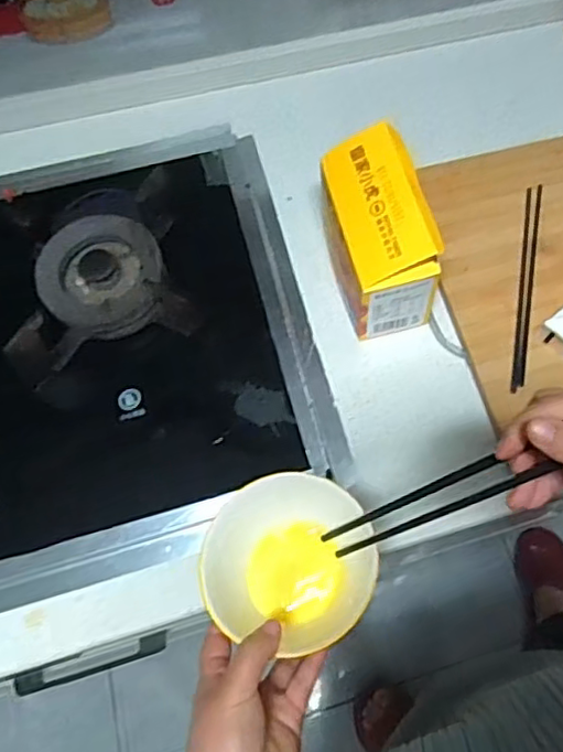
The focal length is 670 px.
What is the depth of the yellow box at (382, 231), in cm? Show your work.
Edges: (353, 134), (411, 328)
True size ≈ 19.9 cm
Apparent size = √((411 − 353)² + (328 − 134)²) = 202 px
Distance from the camera = focal length × true size / apparent size = 670 × 19.9 / 202 = 66.0 cm
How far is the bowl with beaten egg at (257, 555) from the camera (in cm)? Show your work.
Edges: (288, 473), (288, 659)
True size ≈ 13.7 cm
Apparent size = 659 − 473 = 186 px
Distance from the camera = focal length × true size / apparent size = 670 × 13.7 / 186 = 49.3 cm
